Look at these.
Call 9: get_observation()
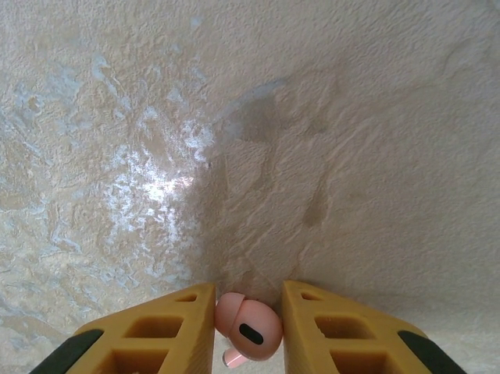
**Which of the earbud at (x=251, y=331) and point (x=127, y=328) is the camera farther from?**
the earbud at (x=251, y=331)

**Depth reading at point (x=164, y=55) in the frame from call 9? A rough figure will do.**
approx. 0.07 m

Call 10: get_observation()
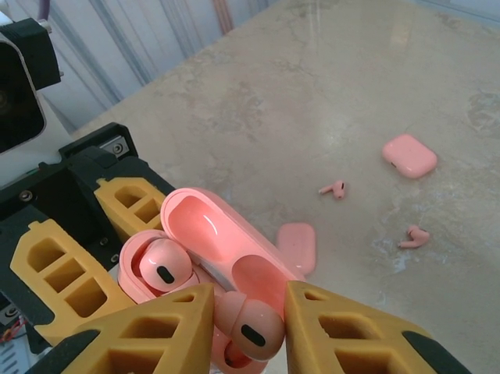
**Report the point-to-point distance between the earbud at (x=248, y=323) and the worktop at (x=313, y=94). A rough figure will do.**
approx. 0.46 m

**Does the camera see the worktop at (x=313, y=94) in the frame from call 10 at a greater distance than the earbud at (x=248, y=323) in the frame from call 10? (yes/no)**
yes

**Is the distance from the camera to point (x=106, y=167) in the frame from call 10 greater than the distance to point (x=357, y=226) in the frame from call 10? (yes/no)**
no

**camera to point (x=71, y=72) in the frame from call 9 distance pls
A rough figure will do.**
approx. 0.07 m

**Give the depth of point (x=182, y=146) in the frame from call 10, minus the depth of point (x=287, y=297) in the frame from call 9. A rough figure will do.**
0.41 m

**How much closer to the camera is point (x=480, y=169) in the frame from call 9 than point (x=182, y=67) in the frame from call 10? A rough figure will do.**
0.55 m

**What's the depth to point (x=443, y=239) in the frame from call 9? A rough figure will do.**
approx. 0.07 m

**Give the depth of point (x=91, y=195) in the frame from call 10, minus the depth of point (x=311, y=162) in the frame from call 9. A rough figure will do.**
0.06 m

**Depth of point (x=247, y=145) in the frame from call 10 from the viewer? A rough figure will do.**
approx. 0.46 m

